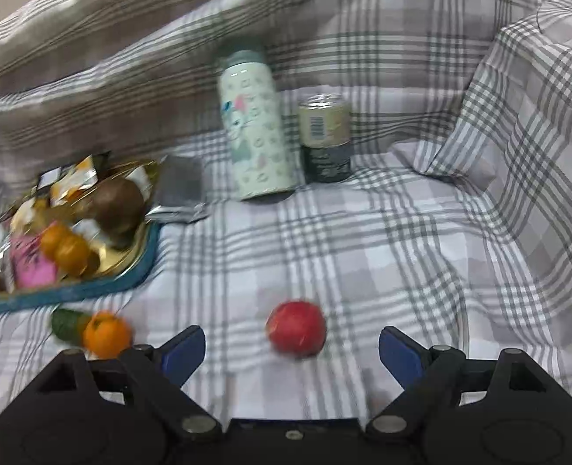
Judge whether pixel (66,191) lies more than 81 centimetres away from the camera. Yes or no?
no
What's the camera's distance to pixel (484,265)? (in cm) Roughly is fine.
26 centimetres
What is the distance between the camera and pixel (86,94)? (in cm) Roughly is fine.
32 centimetres
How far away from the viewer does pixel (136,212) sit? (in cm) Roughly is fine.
31 centimetres
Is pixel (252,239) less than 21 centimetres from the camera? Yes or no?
no
